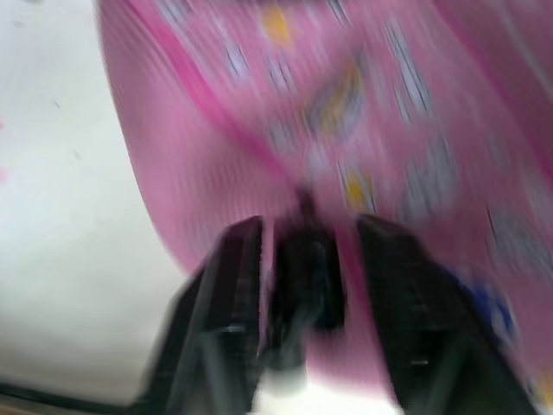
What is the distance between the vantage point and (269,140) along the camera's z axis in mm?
106

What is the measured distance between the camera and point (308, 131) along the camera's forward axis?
0.347ft

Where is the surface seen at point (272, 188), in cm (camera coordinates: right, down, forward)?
(-0.2, -0.4, 10.6)

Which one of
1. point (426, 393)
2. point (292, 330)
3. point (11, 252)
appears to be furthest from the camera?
point (11, 252)

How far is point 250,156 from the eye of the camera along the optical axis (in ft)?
0.353

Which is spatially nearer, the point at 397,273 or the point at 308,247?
the point at 397,273

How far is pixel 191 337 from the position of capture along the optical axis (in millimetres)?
60

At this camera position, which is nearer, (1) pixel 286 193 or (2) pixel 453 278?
(2) pixel 453 278

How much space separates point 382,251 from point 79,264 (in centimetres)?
14.7

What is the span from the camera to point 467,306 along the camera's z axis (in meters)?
0.065

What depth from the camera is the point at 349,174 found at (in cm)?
10.5

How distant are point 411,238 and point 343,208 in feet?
0.092

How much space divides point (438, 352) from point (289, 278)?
3.9 centimetres

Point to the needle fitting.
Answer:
(304, 269)

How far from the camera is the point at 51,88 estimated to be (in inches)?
6.44

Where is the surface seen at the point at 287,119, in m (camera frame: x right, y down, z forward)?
(0.003, -0.026, 0.108)

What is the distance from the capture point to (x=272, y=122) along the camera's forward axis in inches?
4.24

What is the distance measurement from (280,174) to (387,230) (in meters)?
0.038
